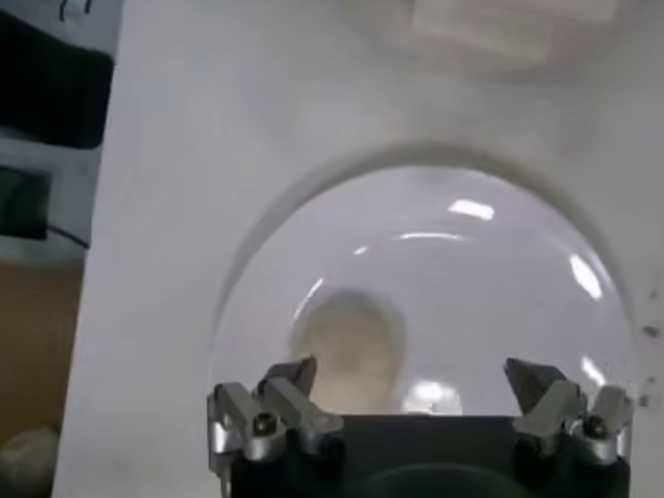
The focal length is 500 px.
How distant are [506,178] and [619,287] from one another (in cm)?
12.5

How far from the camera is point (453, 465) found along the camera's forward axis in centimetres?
13.6

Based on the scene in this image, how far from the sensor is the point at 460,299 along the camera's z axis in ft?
1.225

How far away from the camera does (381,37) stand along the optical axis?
39.0 centimetres

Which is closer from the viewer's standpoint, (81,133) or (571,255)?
(571,255)

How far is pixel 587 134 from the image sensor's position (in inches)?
14.94

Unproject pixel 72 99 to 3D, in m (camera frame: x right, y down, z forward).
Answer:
(-0.425, -0.246, 0.874)

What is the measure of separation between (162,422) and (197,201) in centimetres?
16.5

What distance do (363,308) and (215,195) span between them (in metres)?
0.140

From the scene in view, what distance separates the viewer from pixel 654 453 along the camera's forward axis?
1.202 ft

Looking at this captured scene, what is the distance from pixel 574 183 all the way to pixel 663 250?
91 mm

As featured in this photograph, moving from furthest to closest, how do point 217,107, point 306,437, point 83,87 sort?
1. point 83,87
2. point 217,107
3. point 306,437

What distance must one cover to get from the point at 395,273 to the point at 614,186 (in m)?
0.191

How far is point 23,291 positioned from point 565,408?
1.273 metres

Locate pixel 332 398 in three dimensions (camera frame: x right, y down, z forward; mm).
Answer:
(1, 111, 374)

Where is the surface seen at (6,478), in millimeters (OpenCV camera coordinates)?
(-673, 480, 1118)

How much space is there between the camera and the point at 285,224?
36.1 centimetres

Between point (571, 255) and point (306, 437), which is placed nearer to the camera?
point (306, 437)

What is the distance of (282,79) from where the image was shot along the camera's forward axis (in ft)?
1.285

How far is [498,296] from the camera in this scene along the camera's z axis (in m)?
0.372

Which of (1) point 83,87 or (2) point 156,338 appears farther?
(1) point 83,87

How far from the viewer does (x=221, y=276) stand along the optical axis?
0.385 m

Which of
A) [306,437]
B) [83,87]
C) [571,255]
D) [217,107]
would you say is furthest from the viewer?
[83,87]
